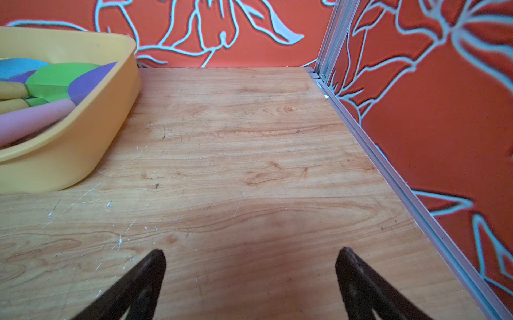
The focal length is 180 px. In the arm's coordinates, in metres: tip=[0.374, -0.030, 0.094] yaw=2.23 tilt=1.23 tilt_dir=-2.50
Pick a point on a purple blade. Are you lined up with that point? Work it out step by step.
Purple blade: at (88, 80)
Going straight down, the gripper lands at: (247, 289)
Error right in the image ≈ -0.225 m
Error up in the image ≈ 0.211 m
Image right, in the arm's axes = (cos(yaw), sin(yaw)) = (cos(2.23), sin(2.23)) = (-0.612, 0.790)
Image up, in the arm's axes = (-sin(yaw), cos(yaw)) = (-0.790, -0.612)
Move = error right · image right + error up · image up = -0.225 · (-0.612, 0.790) + 0.211 · (-0.790, -0.612) = (-0.029, -0.307) m
Target = tip + move = (0.374, -0.030) + (-0.029, -0.307) = (0.345, -0.337) m
Distance to move = √((-0.029)² + (-0.307)²) = 0.308 m
Lined up (within 0.02 m)? 0.308 ≥ 0.02, so no
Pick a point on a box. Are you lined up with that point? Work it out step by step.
Box: at (70, 155)
Going straight down, the gripper lands at: (247, 289)
Error right in the image ≈ -0.175 m
Error up in the image ≈ 0.090 m
Image right, in the arm's axes = (cos(yaw), sin(yaw)) = (cos(2.23), sin(2.23)) = (-0.612, 0.790)
Image up, in the arm's axes = (-sin(yaw), cos(yaw)) = (-0.790, -0.612)
Move = error right · image right + error up · image up = -0.175 · (-0.612, 0.790) + 0.090 · (-0.790, -0.612) = (0.036, -0.193) m
Target = tip + move = (0.374, -0.030) + (0.036, -0.193) = (0.410, -0.223) m
Distance to move = √(0.036² + (-0.193)²) = 0.196 m
Lined up (within 0.02 m)? 0.196 ≥ 0.02, so no
